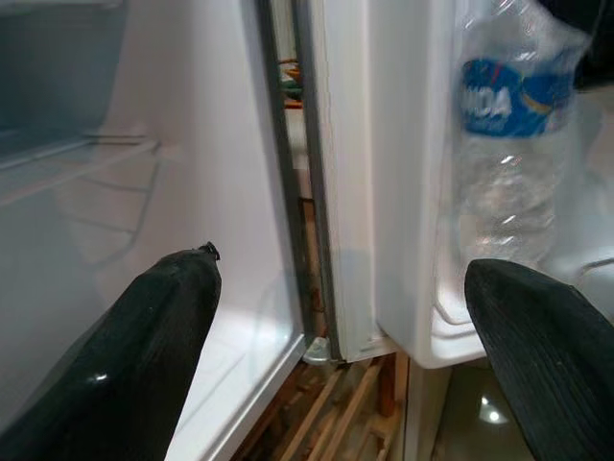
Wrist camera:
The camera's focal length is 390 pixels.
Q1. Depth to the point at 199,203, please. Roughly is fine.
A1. 34 centimetres

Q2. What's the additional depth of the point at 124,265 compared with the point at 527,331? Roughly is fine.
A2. 33 centimetres

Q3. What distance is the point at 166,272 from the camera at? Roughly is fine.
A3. 8 centimetres

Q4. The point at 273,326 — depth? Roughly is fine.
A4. 36 centimetres

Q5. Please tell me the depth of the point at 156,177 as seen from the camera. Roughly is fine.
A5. 35 centimetres

